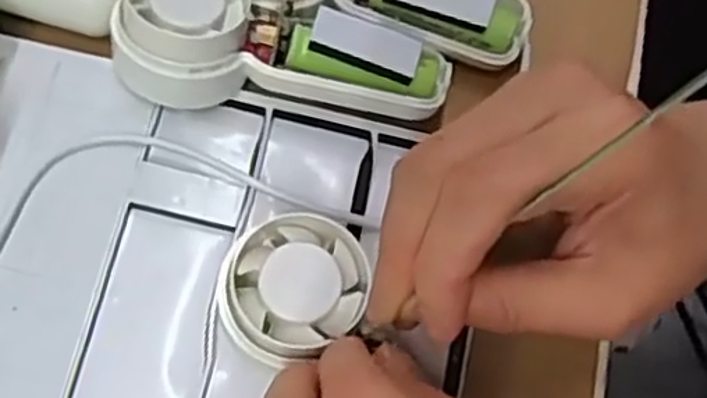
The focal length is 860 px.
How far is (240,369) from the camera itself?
0.863ft

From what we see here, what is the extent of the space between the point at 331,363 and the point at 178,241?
0.085 metres

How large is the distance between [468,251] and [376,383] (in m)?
0.039

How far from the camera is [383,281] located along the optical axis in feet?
0.776

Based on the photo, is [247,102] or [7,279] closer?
[7,279]

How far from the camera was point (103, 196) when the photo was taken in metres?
0.271

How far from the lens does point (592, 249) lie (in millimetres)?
237

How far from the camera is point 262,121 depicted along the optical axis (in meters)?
0.296

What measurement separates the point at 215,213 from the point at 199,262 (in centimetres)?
1.7

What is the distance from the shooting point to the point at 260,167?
28.9 centimetres

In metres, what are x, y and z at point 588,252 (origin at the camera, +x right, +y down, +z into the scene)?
(0.062, 0.015, 0.237)

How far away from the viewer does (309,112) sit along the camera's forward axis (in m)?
0.296

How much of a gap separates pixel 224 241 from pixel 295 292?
0.135 ft

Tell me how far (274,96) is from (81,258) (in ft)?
0.279

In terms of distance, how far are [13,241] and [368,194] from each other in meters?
0.116

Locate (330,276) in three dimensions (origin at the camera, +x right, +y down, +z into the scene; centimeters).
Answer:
(-0.7, 2.3, 25.0)

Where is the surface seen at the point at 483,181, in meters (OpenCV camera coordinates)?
(0.030, -0.004, 0.209)

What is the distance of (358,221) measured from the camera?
0.924 feet

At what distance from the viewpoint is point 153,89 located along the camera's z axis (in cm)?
28.2
